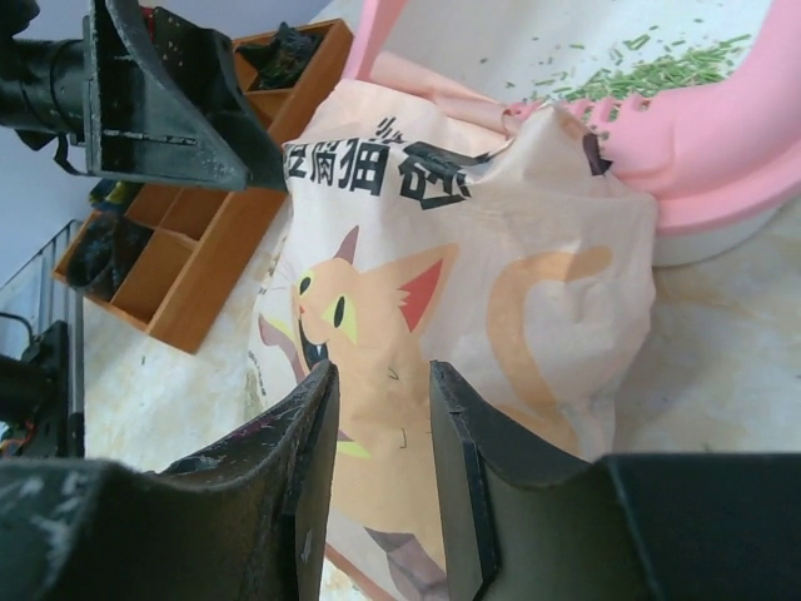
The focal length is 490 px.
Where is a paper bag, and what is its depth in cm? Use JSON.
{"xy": [468, 247], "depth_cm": 16.7}
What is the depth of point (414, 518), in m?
0.185
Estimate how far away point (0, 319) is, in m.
0.681
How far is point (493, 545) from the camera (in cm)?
6.1
